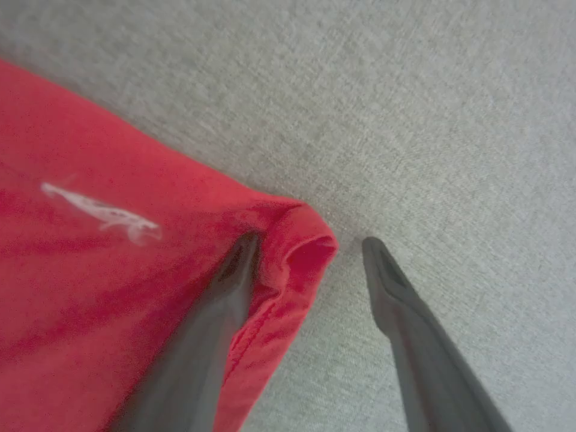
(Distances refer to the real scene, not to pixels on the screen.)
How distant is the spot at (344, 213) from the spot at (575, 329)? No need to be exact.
About 17 cm.

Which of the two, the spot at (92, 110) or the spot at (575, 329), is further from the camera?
The spot at (575, 329).

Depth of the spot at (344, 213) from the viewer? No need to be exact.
About 10 cm.

